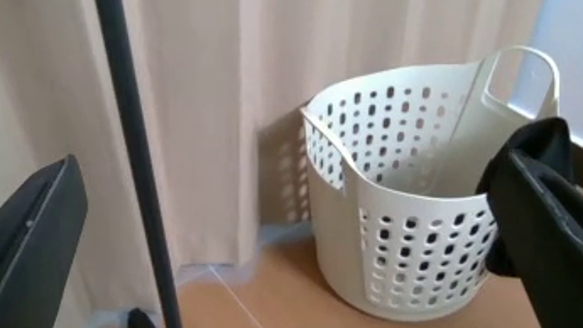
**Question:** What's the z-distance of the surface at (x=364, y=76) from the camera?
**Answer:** 105.8 cm

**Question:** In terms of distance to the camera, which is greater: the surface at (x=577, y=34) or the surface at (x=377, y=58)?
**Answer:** the surface at (x=577, y=34)

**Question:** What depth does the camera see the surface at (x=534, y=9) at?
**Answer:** 122.5 cm

